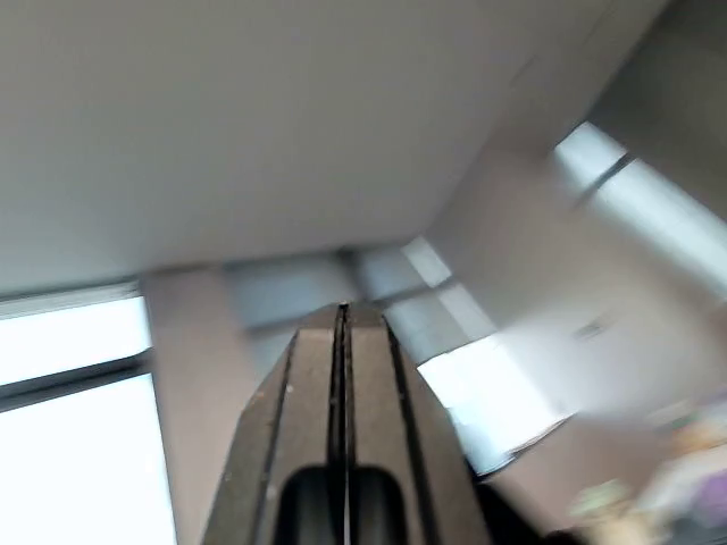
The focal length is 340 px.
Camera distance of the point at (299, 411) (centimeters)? 6.1
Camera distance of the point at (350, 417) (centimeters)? 6.1
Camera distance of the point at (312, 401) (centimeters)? 6.3
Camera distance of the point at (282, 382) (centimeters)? 6.6
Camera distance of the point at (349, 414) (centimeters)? 6.2
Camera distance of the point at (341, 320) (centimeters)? 8.1
